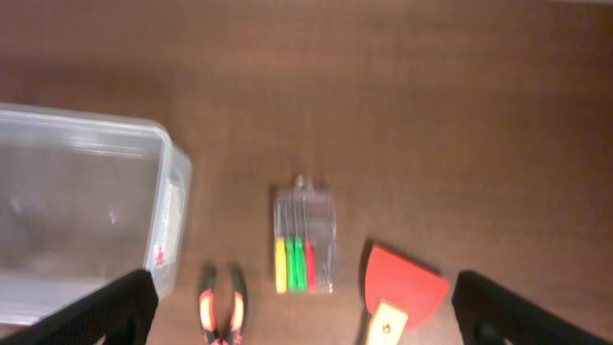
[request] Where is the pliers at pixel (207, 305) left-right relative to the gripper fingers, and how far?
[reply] left by 10.9cm
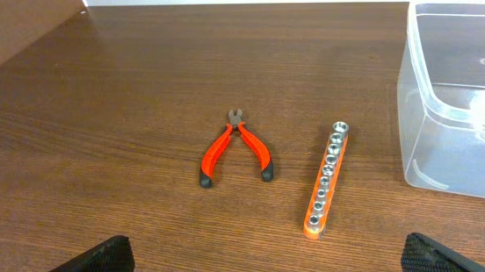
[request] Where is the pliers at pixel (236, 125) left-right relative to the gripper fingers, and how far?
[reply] left by 3.7cm
